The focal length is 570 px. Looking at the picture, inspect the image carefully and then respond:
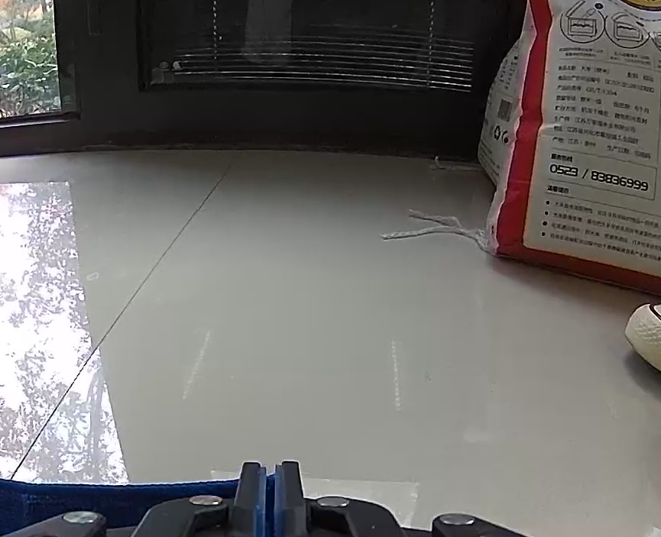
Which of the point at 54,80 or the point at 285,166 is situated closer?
the point at 285,166

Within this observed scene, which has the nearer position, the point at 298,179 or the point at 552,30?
the point at 552,30

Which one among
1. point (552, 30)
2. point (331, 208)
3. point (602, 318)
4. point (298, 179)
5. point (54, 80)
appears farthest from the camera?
point (54, 80)

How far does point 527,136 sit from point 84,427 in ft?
1.311

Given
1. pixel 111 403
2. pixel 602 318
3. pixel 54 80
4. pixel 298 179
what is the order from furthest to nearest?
pixel 54 80 → pixel 298 179 → pixel 602 318 → pixel 111 403

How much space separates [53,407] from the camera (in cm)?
28.1

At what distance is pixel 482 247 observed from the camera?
51.7 cm

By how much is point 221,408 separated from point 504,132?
46.1cm

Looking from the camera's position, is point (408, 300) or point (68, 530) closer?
point (68, 530)

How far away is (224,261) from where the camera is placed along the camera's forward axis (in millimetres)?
468

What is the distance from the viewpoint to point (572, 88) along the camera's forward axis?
42.7 cm

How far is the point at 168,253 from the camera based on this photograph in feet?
1.582

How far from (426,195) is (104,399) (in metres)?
0.464

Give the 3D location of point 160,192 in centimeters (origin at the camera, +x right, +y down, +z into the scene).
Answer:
(-19.5, -9.1, 64.0)

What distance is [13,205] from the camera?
0.605 metres

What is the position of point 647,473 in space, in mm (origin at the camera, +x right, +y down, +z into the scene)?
(170, 100, 254)

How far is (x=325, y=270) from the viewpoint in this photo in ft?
1.501

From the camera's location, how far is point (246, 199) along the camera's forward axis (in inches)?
24.33

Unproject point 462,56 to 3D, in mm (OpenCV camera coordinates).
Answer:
(202, -322, 808)

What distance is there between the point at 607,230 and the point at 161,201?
44.9 cm

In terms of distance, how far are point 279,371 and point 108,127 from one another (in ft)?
2.163

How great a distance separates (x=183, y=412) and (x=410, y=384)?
129 mm

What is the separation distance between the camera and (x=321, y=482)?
247 millimetres
